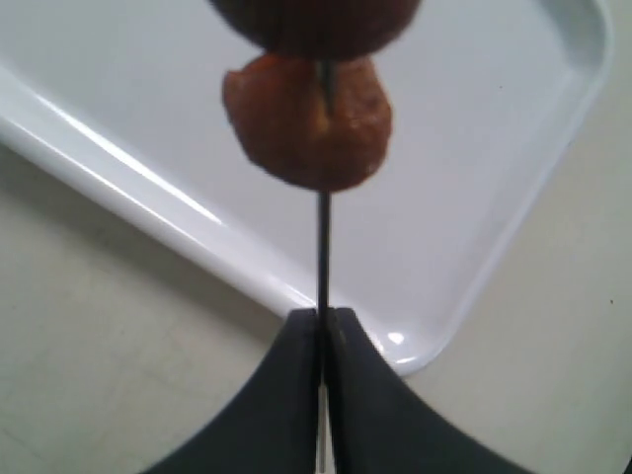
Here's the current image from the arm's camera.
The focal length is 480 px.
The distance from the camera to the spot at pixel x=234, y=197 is 169 millimeters.
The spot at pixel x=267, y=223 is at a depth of 175 millimeters.
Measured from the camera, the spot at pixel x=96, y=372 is 159 millimeters away.
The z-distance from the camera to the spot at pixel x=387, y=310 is 202 millimeters.
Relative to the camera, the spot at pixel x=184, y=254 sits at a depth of 160 millimeters.
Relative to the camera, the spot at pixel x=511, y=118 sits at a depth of 216 millimeters.
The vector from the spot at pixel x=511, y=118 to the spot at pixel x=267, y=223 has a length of 121 millimeters.
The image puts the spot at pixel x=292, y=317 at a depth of 109 millimeters.
